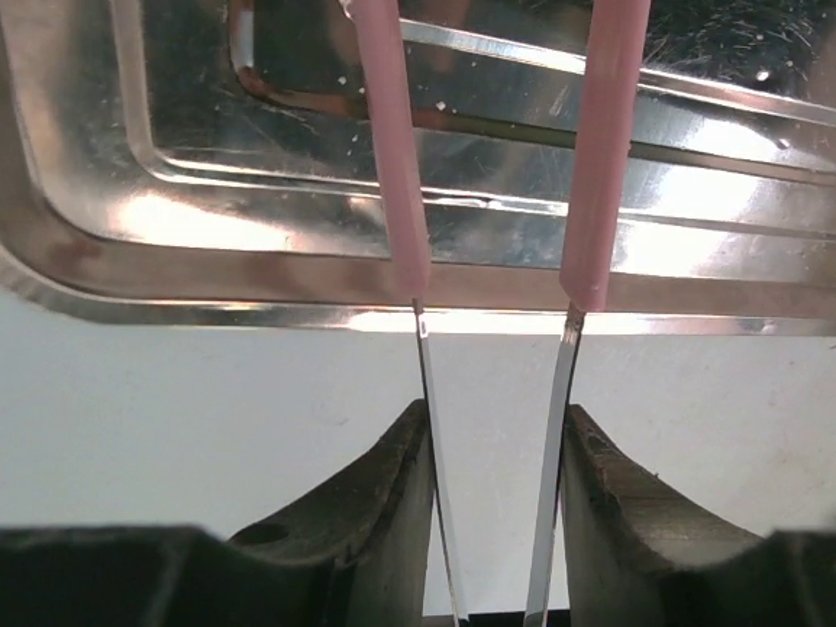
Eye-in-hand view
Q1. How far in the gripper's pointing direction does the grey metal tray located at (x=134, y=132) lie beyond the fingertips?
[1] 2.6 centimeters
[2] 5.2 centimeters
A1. 2

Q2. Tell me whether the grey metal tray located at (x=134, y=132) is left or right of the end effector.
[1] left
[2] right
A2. 1

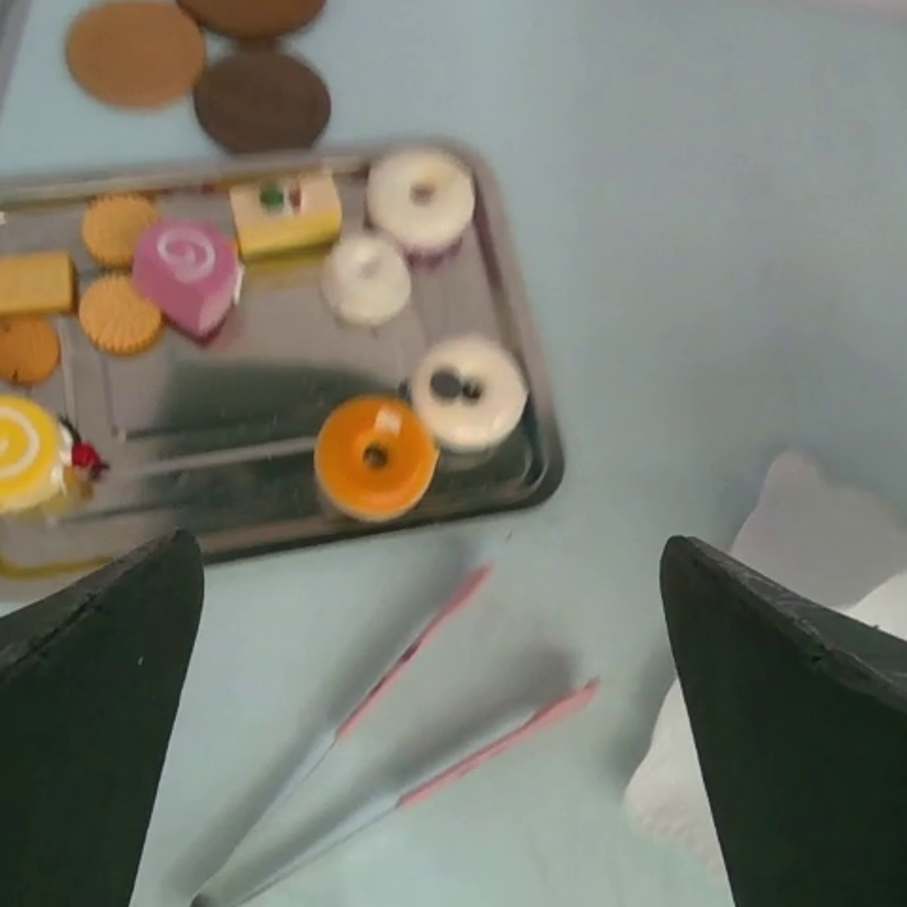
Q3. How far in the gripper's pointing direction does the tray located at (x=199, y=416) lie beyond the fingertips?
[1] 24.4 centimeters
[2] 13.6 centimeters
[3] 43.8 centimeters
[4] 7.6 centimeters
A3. 1

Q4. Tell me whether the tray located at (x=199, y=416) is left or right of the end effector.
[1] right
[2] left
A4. 2

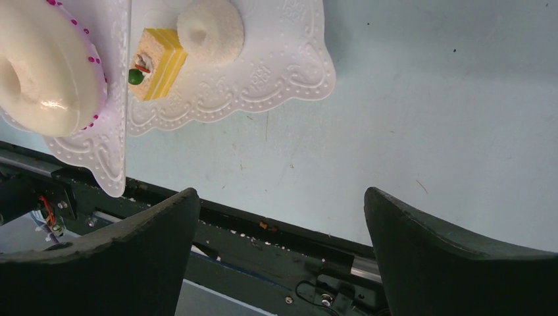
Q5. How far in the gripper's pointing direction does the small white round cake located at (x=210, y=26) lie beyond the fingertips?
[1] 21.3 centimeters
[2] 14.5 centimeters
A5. 2

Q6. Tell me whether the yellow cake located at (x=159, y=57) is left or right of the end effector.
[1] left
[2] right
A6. 1

